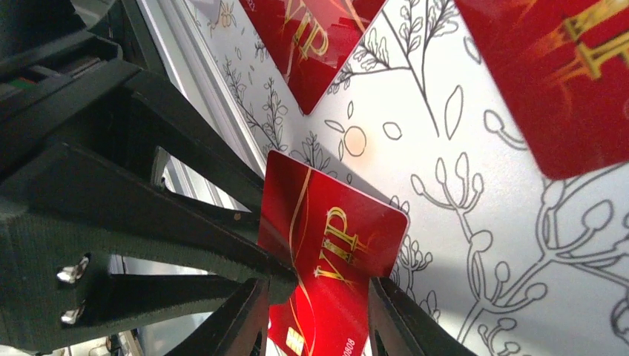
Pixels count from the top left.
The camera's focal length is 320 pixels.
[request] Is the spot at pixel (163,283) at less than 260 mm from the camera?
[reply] Yes
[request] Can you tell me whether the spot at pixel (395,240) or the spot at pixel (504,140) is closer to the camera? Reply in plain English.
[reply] The spot at pixel (504,140) is nearer the lens.
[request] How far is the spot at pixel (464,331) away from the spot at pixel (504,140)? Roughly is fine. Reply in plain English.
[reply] Looks like 47 mm.
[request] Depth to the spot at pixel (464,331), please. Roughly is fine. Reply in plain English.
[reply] It's 77 mm away.
